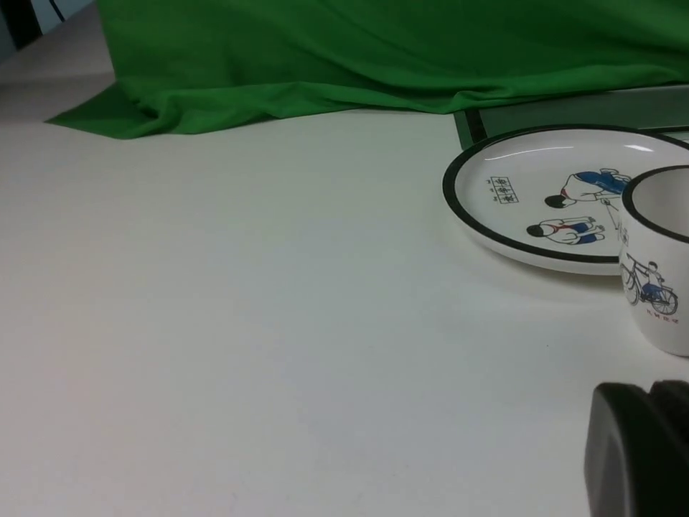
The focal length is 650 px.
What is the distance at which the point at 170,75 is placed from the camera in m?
0.619

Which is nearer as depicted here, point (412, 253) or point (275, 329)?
point (275, 329)

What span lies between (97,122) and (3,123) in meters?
0.107

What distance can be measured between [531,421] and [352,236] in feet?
0.611

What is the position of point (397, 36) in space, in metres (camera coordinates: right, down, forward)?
(0.047, -0.198, 0.581)

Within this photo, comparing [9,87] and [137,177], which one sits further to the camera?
[9,87]

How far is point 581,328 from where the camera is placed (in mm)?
326

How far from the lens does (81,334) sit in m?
0.368

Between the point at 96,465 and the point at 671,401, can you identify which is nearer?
the point at 671,401

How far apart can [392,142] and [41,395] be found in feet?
1.083

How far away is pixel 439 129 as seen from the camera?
22.04 inches

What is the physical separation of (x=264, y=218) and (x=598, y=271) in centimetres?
22.7

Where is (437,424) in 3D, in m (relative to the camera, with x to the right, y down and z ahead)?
(0.041, 0.073, 0.284)

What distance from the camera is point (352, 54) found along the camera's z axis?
59.4 centimetres

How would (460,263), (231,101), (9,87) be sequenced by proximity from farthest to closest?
1. (9,87)
2. (231,101)
3. (460,263)

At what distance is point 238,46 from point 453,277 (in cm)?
34.6

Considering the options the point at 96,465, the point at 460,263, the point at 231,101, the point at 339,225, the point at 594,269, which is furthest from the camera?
the point at 231,101

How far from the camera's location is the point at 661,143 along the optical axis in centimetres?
44.5

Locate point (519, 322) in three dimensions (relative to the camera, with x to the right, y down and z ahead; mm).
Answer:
(92, 34, 336)

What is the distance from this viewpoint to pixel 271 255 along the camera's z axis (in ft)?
1.361

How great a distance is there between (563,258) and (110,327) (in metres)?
0.252

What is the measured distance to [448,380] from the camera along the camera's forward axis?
1.003 feet

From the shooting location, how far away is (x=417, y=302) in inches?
14.15
